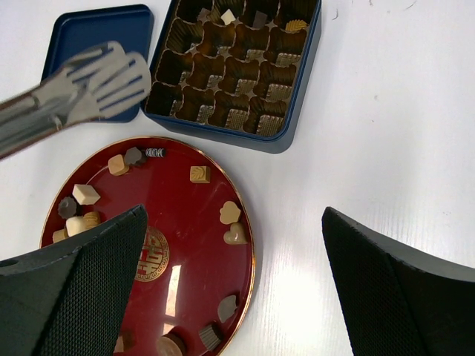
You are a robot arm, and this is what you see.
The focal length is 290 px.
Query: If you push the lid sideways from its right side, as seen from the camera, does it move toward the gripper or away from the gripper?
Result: away from the gripper
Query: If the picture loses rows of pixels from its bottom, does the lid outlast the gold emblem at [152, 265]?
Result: yes
